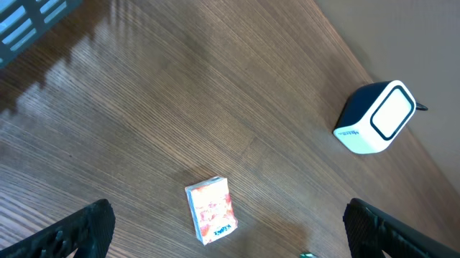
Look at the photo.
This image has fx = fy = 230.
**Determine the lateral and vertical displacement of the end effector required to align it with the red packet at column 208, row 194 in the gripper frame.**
Shift 27 millimetres to the left and 130 millimetres down.

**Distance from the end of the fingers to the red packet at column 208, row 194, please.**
That's about 205 millimetres.

